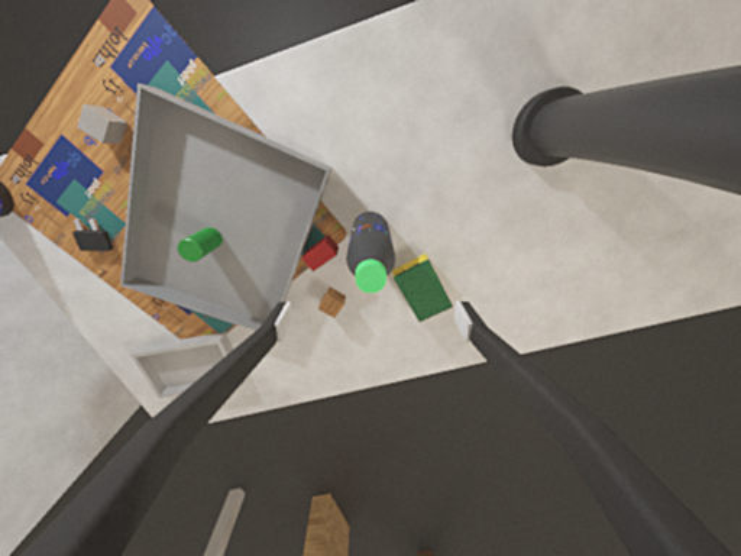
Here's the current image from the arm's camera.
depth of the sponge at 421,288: 18 inches
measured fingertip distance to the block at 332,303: 11 inches
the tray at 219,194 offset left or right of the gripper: left by 9 inches
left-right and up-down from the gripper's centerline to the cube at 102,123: left by 13 inches, up by 5 inches
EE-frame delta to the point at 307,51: left by 3 inches, up by 8 inches, forward by 11 inches
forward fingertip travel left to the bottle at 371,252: 5 inches
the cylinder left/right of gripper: left
